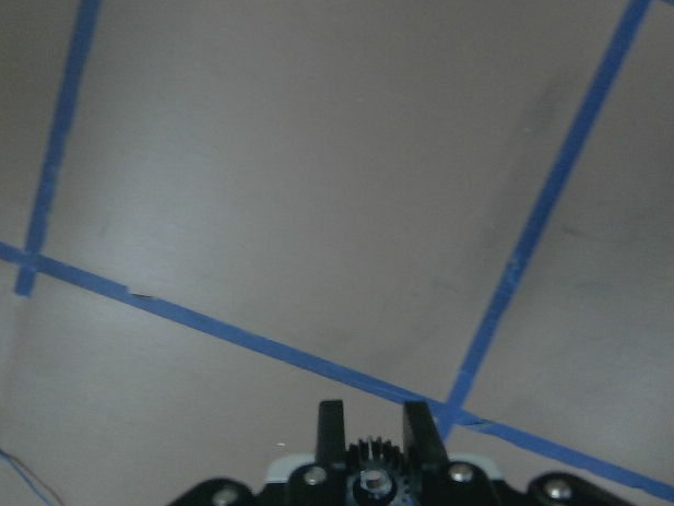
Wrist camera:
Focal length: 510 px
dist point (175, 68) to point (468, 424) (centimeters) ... 24.8
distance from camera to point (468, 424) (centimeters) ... 29.1
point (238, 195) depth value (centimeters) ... 26.4
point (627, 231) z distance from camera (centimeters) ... 26.1
